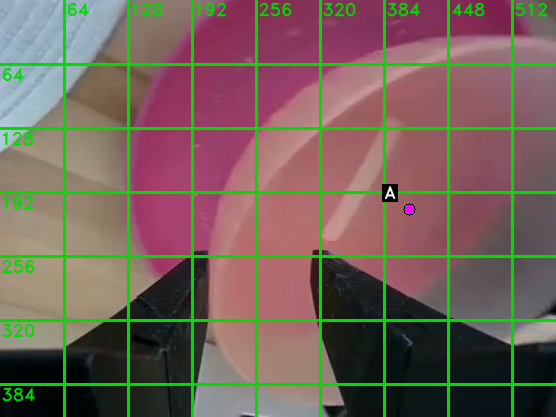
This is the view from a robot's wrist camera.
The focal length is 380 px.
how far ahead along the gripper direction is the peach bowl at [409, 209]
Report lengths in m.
0.089

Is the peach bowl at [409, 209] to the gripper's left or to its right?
right

